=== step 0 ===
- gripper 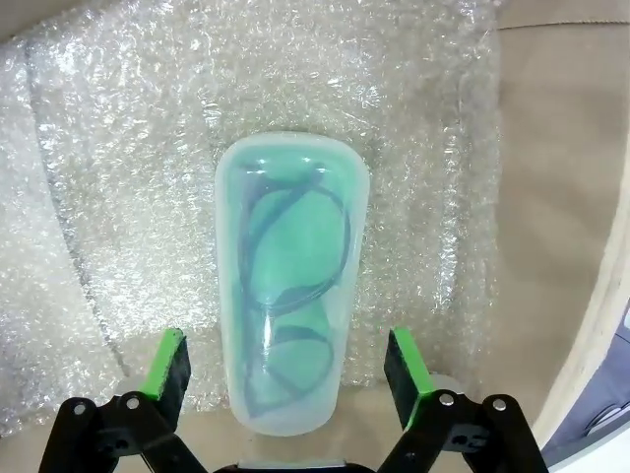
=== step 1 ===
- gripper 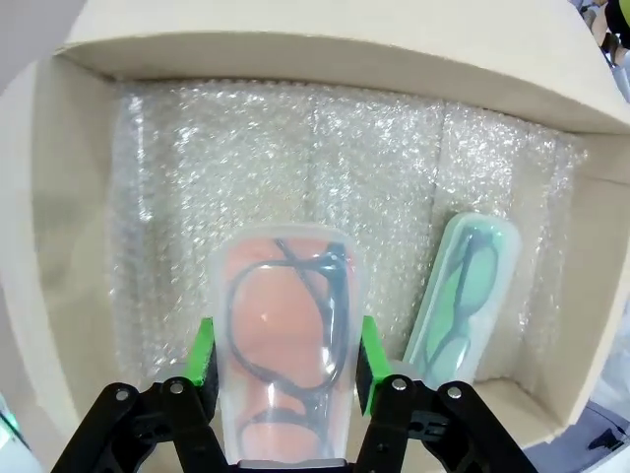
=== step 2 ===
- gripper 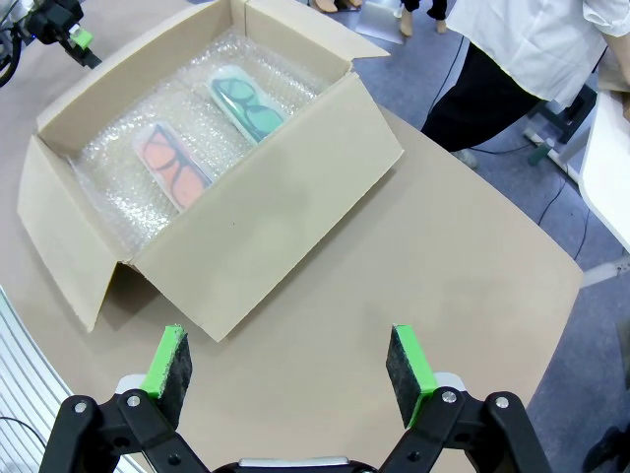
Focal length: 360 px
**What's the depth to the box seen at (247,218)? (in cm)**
36.4 cm.

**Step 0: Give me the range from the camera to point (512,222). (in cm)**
12.7 cm.

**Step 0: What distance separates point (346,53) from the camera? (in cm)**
13.4 cm.

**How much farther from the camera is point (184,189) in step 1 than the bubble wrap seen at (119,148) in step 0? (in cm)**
7.7 cm.

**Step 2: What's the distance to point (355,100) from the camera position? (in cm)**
41.2 cm.

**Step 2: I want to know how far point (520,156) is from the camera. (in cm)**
154.8 cm.

